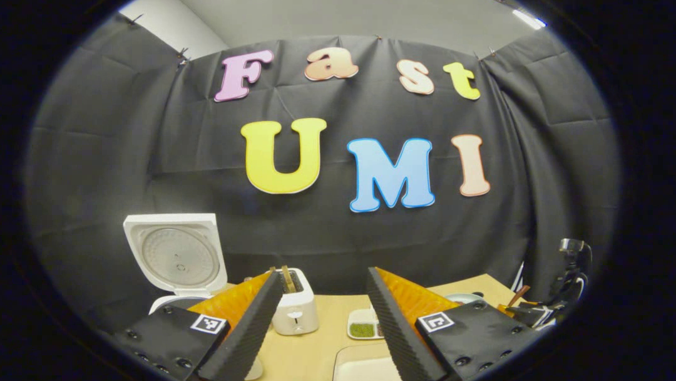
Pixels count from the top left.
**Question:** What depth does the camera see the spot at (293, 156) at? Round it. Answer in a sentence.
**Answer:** The camera sees the spot at (293, 156) at a depth of 82 cm.

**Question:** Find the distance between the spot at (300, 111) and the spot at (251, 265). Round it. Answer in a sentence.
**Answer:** Measured in 3D, the distance from the spot at (300, 111) to the spot at (251, 265) is 83 cm.

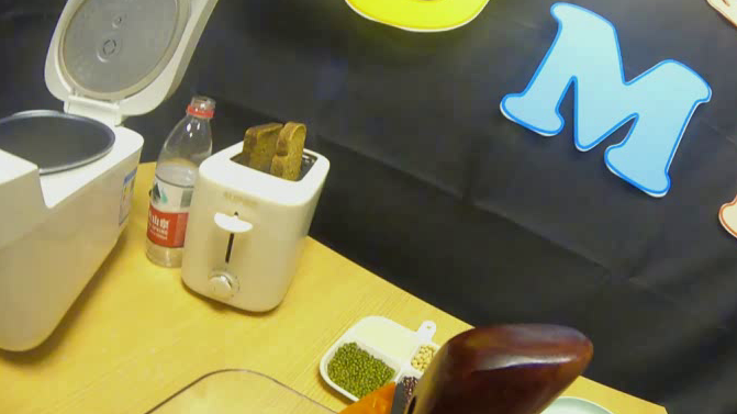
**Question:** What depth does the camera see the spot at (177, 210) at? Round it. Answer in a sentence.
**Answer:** The camera sees the spot at (177, 210) at a depth of 35 cm.

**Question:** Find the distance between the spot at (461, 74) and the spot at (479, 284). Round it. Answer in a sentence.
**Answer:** Measured in 3D, the distance from the spot at (461, 74) to the spot at (479, 284) is 41 cm.

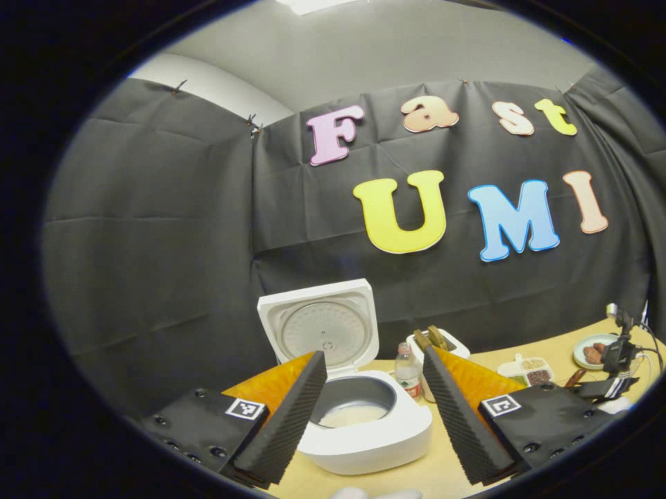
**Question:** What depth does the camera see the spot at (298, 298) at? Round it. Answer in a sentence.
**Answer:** The camera sees the spot at (298, 298) at a depth of 45 cm.

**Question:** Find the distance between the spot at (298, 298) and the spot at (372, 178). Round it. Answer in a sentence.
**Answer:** Measured in 3D, the distance from the spot at (298, 298) to the spot at (372, 178) is 68 cm.

